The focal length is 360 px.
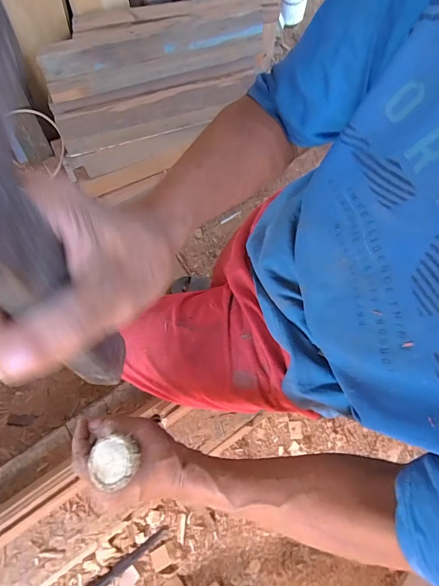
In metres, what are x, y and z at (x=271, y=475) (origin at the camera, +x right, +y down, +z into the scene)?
(0.049, 0.178, 0.402)

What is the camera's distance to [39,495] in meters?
0.530

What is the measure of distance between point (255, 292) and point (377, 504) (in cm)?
24.7

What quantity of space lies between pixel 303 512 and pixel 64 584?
28.32 inches

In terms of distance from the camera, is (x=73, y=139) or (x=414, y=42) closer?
(x=414, y=42)

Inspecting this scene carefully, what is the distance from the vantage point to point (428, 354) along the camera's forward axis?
0.941ft

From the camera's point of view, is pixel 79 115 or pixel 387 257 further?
pixel 79 115

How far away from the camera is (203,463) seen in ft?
1.362

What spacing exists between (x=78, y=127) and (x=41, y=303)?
41.90 inches

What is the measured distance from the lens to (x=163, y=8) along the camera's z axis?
3.421ft

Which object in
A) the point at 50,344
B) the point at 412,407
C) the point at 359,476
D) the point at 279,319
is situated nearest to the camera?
the point at 50,344

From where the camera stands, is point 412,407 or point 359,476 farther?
point 359,476

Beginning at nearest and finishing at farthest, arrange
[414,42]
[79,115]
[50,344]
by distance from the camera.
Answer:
[50,344]
[414,42]
[79,115]

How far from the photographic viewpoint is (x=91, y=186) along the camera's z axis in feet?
3.786

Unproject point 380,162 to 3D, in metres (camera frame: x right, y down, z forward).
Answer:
(0.119, -0.099, 0.269)

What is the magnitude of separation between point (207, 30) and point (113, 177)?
543 millimetres

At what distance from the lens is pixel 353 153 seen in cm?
29.0

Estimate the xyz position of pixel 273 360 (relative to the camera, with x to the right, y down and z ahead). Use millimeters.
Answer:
(63, 78, 475)

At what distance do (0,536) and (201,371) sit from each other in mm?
343

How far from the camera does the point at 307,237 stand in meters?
0.414

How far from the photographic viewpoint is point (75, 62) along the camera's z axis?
90.9cm

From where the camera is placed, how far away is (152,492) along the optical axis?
15.80 inches

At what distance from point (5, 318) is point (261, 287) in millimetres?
371
